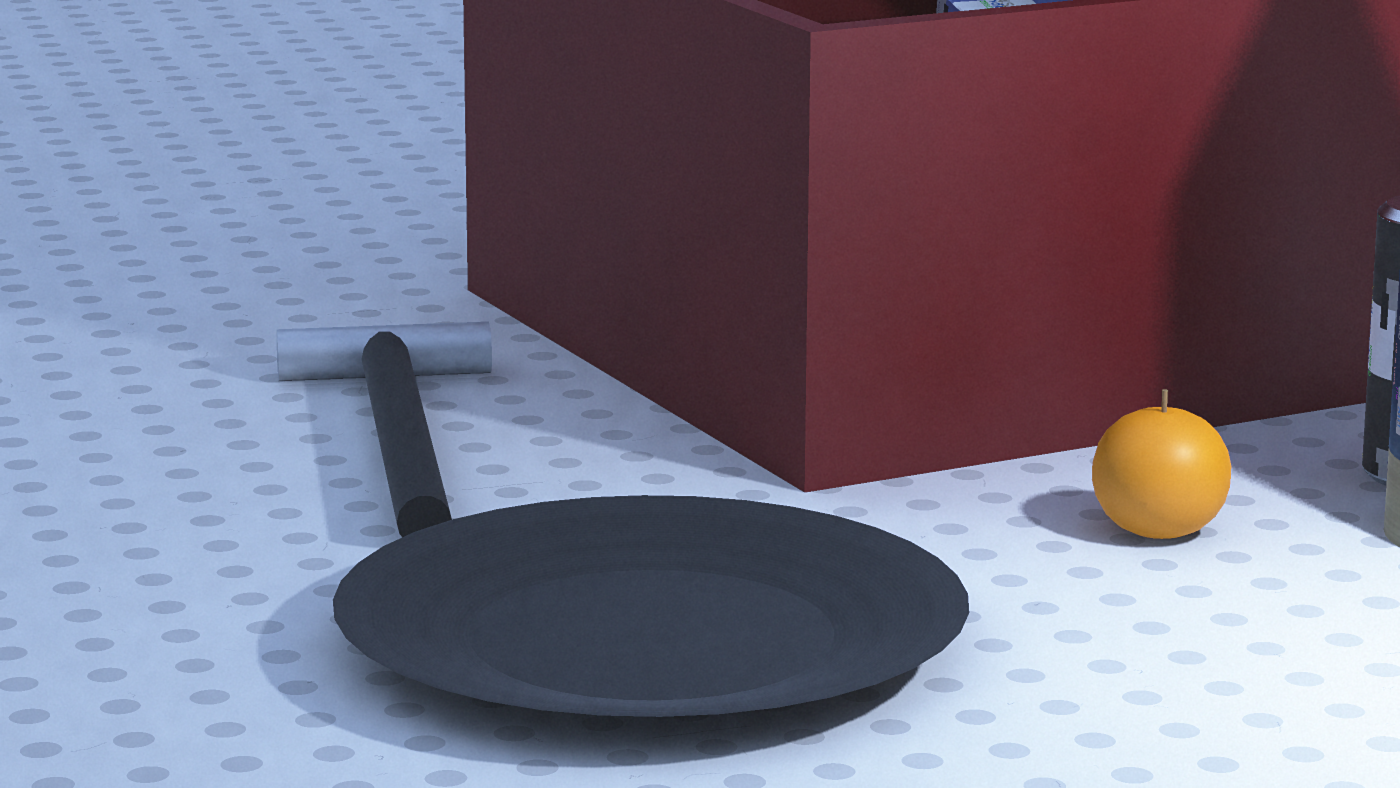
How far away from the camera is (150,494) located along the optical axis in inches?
66.71

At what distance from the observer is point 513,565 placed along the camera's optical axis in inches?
62.07

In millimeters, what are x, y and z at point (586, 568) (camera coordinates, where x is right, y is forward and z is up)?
(-50, 1583, -77)

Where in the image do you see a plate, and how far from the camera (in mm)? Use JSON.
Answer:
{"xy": [651, 605], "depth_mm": 1543}

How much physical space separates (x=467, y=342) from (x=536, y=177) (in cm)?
11.5

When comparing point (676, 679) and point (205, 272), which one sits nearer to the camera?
point (676, 679)

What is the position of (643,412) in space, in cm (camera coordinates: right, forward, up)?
(-2.8, 182.1, -0.9)

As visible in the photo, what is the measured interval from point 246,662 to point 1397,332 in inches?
21.04

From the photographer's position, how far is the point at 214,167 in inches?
91.49

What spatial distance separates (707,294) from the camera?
176.6cm

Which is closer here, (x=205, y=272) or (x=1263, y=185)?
(x=1263, y=185)

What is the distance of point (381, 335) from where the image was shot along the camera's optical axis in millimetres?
1861

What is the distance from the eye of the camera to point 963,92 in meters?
1.68

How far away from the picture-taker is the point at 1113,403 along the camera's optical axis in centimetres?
176.9

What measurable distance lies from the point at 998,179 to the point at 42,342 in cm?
55.1

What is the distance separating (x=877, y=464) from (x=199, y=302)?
479mm

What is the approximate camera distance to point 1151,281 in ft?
5.77
